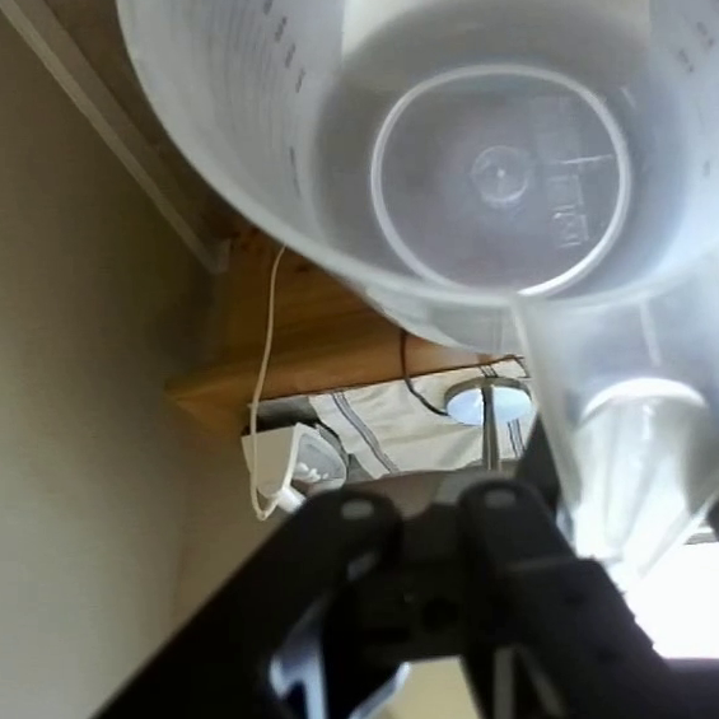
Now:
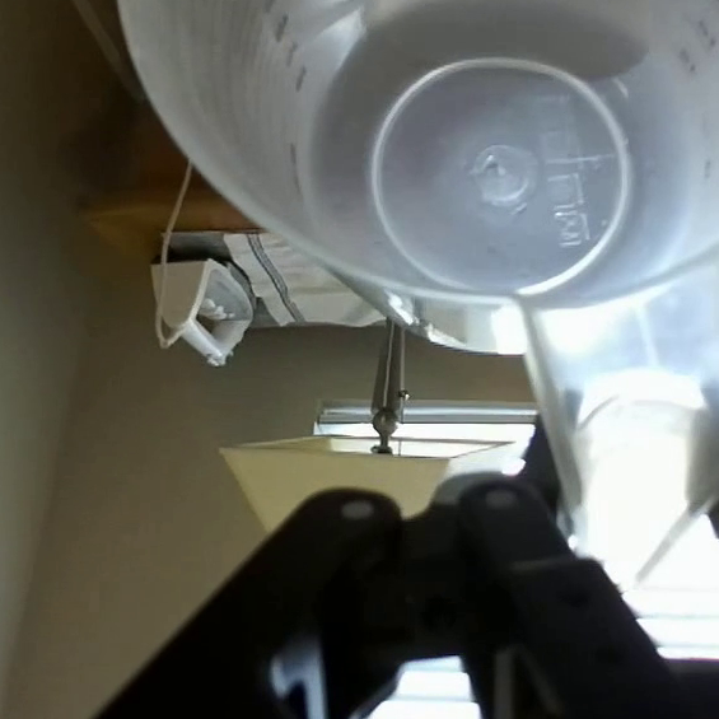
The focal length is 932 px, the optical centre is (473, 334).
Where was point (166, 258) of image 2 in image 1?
[255, 429]
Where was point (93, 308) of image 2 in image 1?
[189, 484]
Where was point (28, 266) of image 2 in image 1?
[123, 453]
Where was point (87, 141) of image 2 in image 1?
[169, 322]
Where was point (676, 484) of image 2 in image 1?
moved
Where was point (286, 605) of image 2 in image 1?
on the gripper
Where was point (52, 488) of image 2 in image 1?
hidden
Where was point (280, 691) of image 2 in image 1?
on the gripper
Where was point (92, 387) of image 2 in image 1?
[195, 565]
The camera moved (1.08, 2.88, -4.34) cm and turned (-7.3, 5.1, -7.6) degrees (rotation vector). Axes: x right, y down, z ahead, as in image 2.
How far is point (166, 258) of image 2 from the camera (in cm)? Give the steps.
Same point in image 1: (255, 429)
Lens distortion: small
Without the rotation = (255, 429) rotated by (7.3, -5.1, 7.6) degrees = (163, 275)
Parallax in y = 275 - 258 = 17 px
Pixels from centre = 275 - 334 = -59 px
Depth = (focal length * move down - pixels from centre * move ahead) / parallax = (932 * 2.88 - (-59) * (-4.34)) / 17 = (2684.16 - 256.06) / 17 = 2428.1 / 17 = 142.8 cm
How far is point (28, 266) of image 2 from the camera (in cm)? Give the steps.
Same point in image 1: (123, 453)
Lens distortion: small
Without the rotation = (123, 453) rotated by (7.3, -5.1, 7.6) degrees = (22, 282)
Parallax in y = 282 - 266 = 16 px
Pixels from centre = 282 - 334 = -52 px
Depth = (focal length * move down - pixels from centre * move ahead) / parallax = (932 * 2.88 - (-52) * (-4.34)) / 16 = (2684.16 - 225.68) / 16 = 2458.48 / 16 = 153.7 cm
